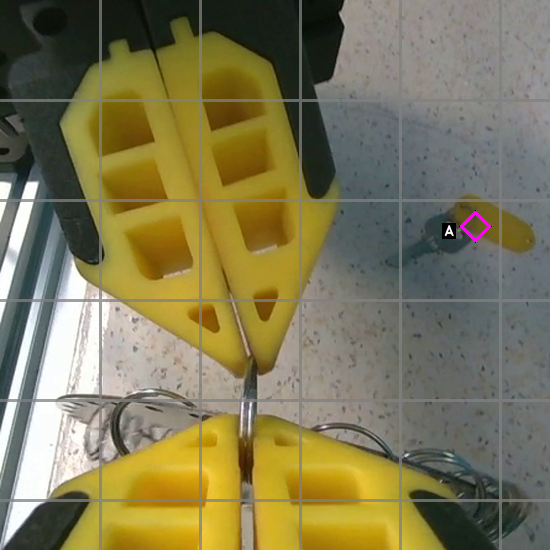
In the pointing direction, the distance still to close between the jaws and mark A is 20 centimeters.
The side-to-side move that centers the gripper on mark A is 14 centimeters to the right.
